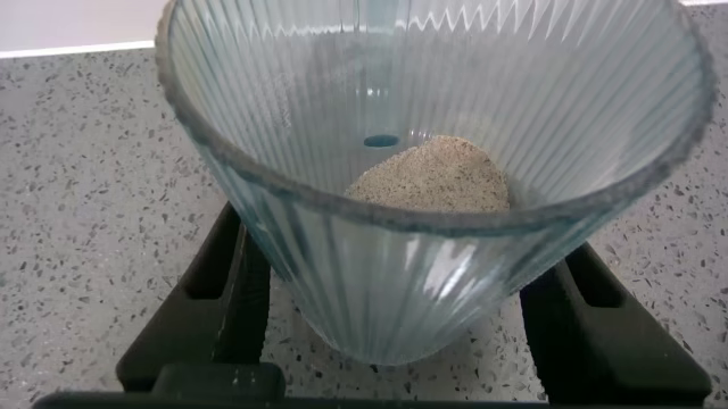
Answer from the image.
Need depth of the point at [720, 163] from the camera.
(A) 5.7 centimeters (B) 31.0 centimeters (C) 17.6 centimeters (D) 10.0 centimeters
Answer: C
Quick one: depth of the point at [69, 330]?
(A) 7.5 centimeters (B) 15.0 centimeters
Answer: B
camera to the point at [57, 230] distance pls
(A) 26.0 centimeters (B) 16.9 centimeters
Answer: B
